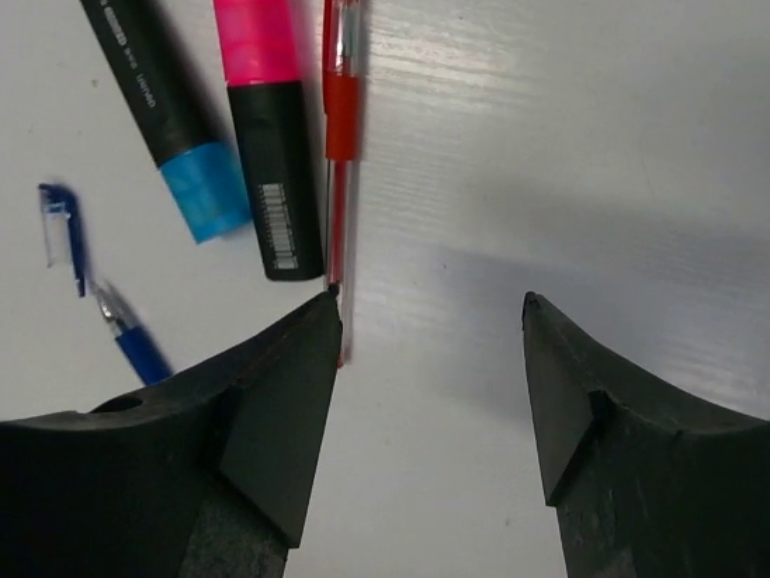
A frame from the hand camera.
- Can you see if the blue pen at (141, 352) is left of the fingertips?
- yes
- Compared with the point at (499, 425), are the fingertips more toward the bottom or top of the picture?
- The fingertips are nearer the top of the picture than the point at (499, 425).
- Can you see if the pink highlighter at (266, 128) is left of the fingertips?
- yes
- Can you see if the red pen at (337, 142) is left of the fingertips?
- yes
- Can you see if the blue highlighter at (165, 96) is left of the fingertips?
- yes
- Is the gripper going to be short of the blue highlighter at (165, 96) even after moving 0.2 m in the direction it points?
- no
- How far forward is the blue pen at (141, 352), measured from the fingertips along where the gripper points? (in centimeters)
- Around 3.3 cm to go.
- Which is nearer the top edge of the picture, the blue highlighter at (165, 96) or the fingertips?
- The blue highlighter at (165, 96) is closer to the top edge than the fingertips.
